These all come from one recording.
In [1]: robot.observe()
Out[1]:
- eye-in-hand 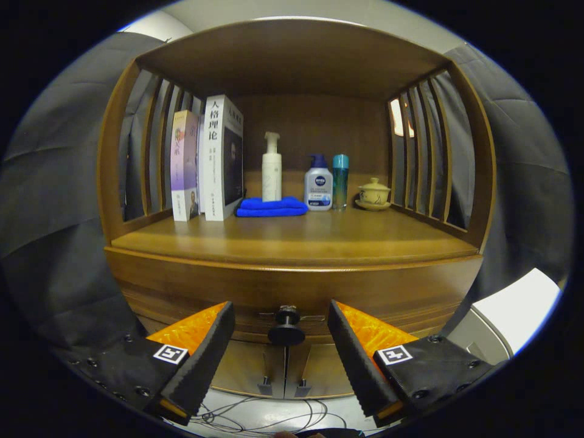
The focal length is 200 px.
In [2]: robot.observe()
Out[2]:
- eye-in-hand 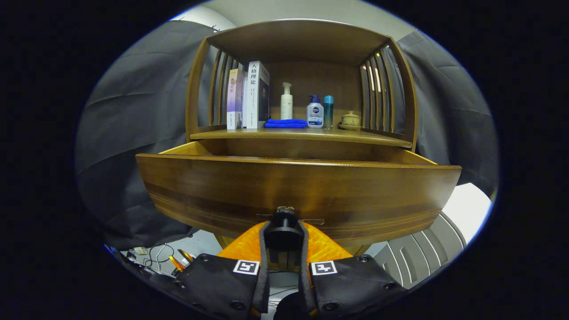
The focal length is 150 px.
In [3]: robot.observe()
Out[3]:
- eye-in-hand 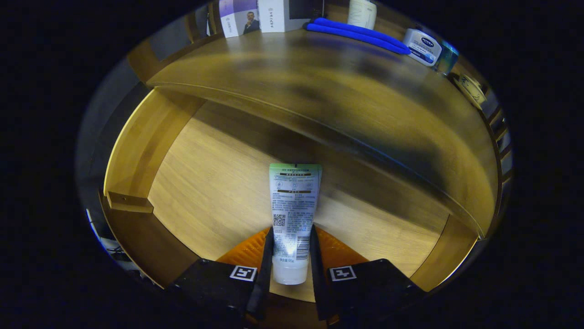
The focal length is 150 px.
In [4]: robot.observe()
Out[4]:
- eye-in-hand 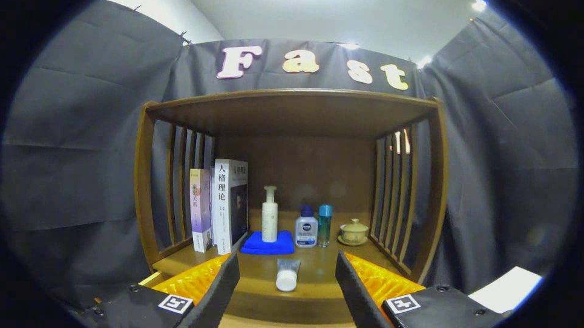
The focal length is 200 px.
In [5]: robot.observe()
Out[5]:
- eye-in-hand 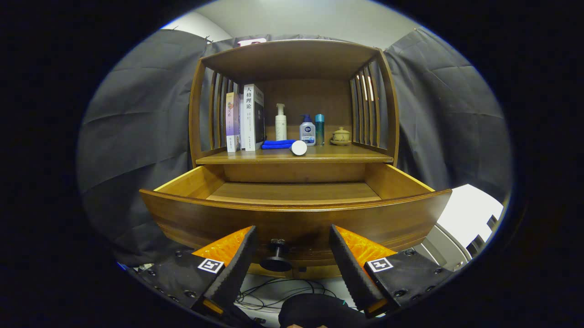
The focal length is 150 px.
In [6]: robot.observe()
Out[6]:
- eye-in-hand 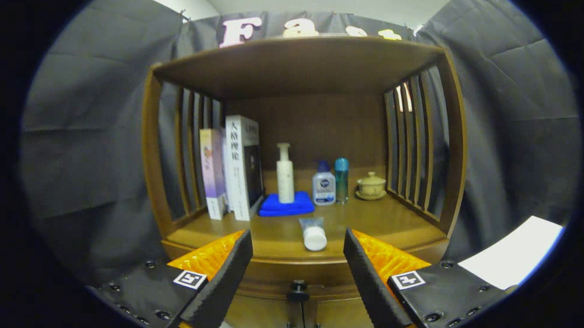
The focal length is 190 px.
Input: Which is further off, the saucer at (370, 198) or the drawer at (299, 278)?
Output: The saucer is farther.
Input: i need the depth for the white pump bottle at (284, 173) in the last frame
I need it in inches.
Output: Around 19.7 inches.
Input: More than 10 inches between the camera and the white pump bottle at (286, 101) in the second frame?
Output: Yes
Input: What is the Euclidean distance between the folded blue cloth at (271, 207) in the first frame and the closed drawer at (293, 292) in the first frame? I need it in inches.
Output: Around 8.7 inches.
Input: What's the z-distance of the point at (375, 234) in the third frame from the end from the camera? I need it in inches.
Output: It's roughly 21.0 inches from the lens.
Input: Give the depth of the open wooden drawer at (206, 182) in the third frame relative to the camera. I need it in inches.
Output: About 6.4 inches.
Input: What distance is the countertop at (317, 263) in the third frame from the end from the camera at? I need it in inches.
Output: About 15.5 inches from the camera.
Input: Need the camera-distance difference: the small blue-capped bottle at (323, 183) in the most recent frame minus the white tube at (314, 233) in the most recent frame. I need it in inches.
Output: I'd say 7.9 inches.
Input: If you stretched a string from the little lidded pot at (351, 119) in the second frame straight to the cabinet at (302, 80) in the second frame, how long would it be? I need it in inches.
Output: My estimate is 11.3 inches.
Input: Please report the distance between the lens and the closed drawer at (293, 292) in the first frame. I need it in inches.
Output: About 7.0 inches from the camera.
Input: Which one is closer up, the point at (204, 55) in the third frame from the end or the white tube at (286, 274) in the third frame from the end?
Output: The white tube at (286, 274) in the third frame from the end is nearer the lens.
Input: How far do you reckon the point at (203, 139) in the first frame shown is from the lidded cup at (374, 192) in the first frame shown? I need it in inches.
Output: Around 14.5 inches, point to point.
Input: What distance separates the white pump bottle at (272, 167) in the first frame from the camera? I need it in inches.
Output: 16.1 inches or so.
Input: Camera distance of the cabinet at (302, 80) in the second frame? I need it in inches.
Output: Around 20.6 inches.
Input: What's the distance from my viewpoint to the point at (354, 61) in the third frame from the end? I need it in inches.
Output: That's 46.3 inches.
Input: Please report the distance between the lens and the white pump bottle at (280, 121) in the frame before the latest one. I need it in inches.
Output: That's 21.4 inches.
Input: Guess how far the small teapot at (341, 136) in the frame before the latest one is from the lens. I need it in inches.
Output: Maybe 21.7 inches.
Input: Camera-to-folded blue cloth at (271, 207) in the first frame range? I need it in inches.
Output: I'd say 14.5 inches.
